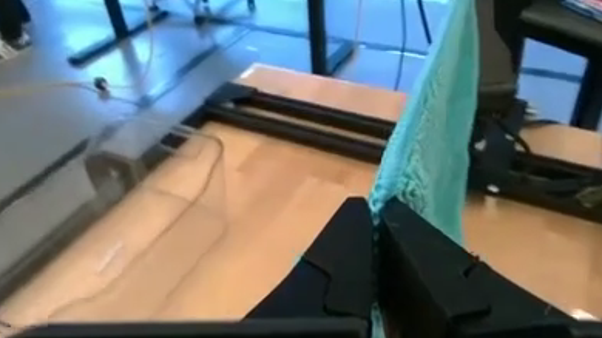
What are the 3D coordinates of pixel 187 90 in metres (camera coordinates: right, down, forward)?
(-0.572, -0.401, 2.542)

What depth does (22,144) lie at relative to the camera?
2261mm

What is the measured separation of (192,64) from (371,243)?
2793mm

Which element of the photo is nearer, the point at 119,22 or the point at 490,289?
the point at 490,289

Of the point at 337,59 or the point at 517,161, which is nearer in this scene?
the point at 517,161

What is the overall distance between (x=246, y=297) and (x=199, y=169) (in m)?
0.221

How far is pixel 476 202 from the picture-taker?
578 mm

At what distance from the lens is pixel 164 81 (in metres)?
2.630

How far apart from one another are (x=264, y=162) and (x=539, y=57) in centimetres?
236.3

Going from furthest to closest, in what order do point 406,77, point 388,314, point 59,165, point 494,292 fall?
point 406,77 → point 59,165 → point 388,314 → point 494,292

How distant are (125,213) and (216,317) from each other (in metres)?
0.198

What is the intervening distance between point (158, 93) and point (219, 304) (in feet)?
7.192

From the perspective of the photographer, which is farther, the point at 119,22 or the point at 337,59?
the point at 119,22

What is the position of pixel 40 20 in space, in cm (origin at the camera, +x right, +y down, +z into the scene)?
(-172.3, -98.6, 332.4)

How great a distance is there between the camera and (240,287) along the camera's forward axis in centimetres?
51.5

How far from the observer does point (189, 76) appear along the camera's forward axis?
8.659 ft

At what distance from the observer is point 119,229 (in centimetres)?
59.2

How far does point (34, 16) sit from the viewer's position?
336.9 centimetres

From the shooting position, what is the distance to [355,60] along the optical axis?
8.411 feet

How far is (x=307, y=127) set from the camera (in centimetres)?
69.9

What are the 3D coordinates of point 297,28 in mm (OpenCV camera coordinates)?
(-21, -846, 2966)

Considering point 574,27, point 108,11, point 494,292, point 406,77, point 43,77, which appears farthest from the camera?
point 108,11

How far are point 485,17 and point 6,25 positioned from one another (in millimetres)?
3196
